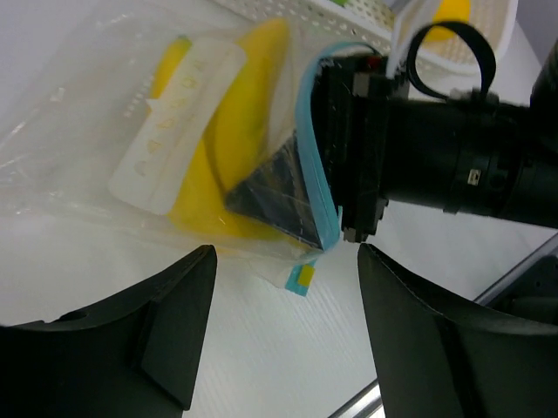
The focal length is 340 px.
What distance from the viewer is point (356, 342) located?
32.9cm

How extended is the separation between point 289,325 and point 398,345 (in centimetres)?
23.0

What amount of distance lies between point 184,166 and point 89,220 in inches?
5.09

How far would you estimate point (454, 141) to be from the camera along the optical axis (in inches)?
6.21

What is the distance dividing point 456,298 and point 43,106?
1.089 ft

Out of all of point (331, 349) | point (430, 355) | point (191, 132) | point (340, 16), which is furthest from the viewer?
point (331, 349)

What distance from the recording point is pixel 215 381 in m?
0.287

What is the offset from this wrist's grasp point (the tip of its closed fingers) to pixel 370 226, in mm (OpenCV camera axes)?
(46, -10, 32)

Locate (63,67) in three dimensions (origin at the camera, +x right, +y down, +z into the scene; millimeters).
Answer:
(-191, -123, 292)

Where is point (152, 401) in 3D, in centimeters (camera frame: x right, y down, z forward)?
(-3.2, 4.7, 8.3)

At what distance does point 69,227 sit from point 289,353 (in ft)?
0.711

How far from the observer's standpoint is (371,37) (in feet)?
0.973

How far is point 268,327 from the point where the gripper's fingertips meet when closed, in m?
0.181

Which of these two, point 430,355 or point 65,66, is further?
point 65,66

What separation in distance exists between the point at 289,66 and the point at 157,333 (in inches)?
8.08

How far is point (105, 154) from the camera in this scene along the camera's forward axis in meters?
0.290

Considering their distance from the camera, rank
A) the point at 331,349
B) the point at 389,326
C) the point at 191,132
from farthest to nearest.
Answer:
the point at 331,349 > the point at 191,132 > the point at 389,326

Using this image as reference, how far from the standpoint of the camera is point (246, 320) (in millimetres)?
302

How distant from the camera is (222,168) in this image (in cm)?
21.9

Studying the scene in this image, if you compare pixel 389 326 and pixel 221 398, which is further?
pixel 221 398

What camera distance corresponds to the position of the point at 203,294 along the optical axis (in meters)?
0.127

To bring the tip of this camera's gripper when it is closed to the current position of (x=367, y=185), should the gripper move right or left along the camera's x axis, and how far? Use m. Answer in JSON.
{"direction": "right", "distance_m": 0.041}

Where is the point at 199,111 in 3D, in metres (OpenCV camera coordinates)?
(-0.053, -0.062, 0.215)

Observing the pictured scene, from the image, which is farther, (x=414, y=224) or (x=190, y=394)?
(x=414, y=224)

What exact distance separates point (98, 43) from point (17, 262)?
0.199 m

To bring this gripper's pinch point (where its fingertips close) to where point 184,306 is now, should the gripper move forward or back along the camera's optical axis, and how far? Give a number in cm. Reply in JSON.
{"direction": "back", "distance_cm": 4.6}

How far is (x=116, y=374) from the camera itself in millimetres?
65
